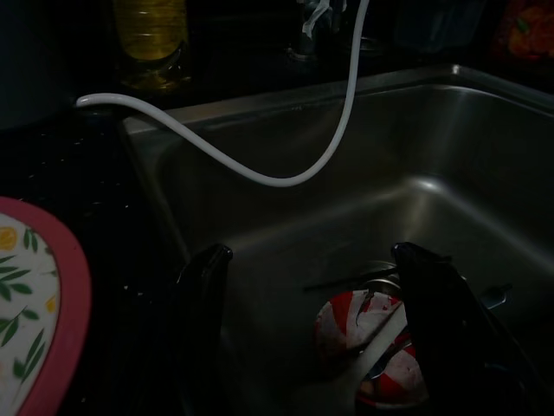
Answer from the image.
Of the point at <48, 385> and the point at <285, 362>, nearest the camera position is the point at <48, 385>.
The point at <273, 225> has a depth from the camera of 51 cm.
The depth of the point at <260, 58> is 47 cm.
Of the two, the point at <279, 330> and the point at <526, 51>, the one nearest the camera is the point at <279, 330>.
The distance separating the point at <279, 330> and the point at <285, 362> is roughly 4 cm.
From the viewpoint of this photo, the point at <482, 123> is 51 cm away.
